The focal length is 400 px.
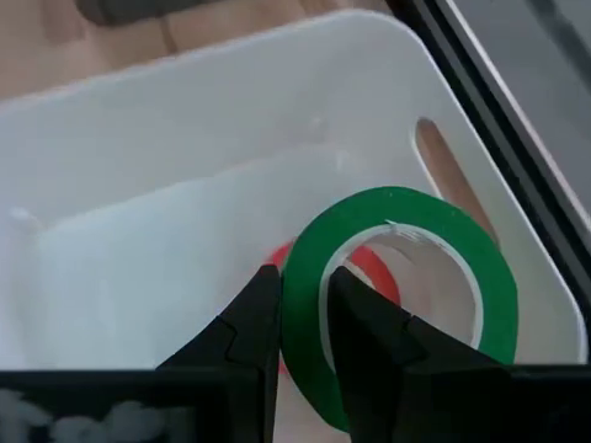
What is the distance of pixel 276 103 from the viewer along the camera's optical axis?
17.3 centimetres

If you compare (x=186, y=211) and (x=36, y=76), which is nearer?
(x=186, y=211)

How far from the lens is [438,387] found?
0.166ft

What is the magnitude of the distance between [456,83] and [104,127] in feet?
0.638

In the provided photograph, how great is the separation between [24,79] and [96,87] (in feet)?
0.439

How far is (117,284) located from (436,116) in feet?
0.518

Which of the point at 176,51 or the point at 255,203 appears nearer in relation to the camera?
the point at 255,203

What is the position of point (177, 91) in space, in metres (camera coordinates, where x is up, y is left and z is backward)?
(0.048, 0.043, -0.144)

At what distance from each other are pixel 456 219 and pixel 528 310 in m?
0.048

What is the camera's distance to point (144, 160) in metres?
0.172

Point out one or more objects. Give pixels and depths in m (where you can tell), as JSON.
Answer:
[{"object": "green tape roll", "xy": [494, 295], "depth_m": 0.113}, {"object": "orange-red tape roll", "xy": [373, 266]}]

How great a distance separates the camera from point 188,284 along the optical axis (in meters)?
0.189

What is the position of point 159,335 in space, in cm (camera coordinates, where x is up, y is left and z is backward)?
(-5.2, 6.3, -18.0)

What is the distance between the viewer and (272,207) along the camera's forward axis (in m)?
0.206

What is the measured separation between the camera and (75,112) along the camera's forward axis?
133 millimetres

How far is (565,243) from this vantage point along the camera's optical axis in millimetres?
208

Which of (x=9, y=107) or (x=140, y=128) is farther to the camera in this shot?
(x=140, y=128)

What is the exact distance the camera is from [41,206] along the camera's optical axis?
17.5 centimetres
